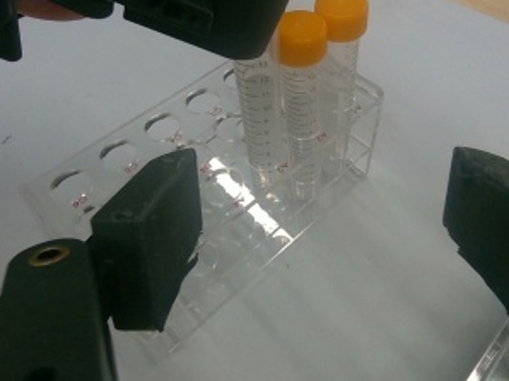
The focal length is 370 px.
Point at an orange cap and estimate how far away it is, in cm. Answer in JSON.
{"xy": [340, 4], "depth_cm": 14.1}
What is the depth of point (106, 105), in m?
0.289
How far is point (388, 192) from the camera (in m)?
0.234
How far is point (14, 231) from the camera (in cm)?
23.0
